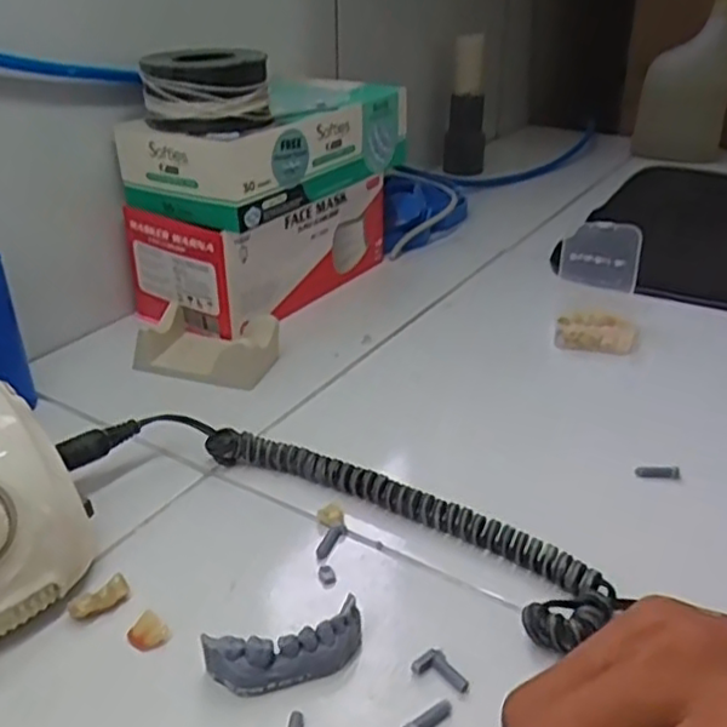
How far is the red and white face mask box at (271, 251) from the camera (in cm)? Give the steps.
Edges: (132, 278), (383, 248)
Physical size ≈ 20.3 cm
Apparent size = √((383 − 132)² + (278 − 248)²) = 253 px
Focal length ≈ 760 px
Depth = focal length × physical size ÷ apparent size = 760 × 20.3 ÷ 253 = 61.0 cm
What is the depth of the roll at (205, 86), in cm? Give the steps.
Edges: (142, 91), (268, 91)
Physical size ≈ 8.3 cm
Apparent size = 268 − 142 = 126 px
Depth = focal length × physical size ÷ apparent size = 760 × 8.3 ÷ 126 = 50.1 cm
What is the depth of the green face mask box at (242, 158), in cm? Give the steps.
Edges: (123, 193), (406, 114)
Physical size ≈ 22.5 cm
Apparent size = √((406 − 123)² + (193 − 114)²) = 294 px
Depth = focal length × physical size ÷ apparent size = 760 × 22.5 ÷ 294 = 58.2 cm
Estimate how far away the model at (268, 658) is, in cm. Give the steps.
Edges: (206, 671), (361, 629)
Physical size ≈ 6.4 cm
Apparent size = √((361 − 206)² + (671 − 629)²) = 161 px
Depth = focal length × physical size ÷ apparent size = 760 × 6.4 ÷ 161 = 30.2 cm
